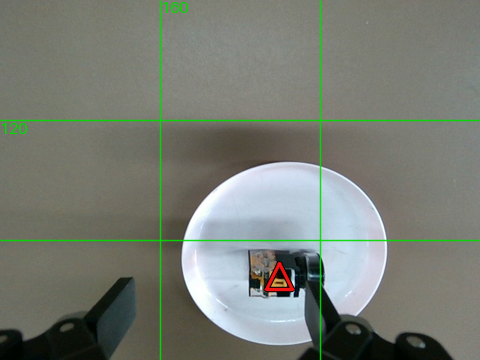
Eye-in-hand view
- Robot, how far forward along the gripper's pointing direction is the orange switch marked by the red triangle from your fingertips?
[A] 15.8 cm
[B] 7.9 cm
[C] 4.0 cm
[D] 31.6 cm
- B
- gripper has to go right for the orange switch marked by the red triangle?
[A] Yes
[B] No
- A
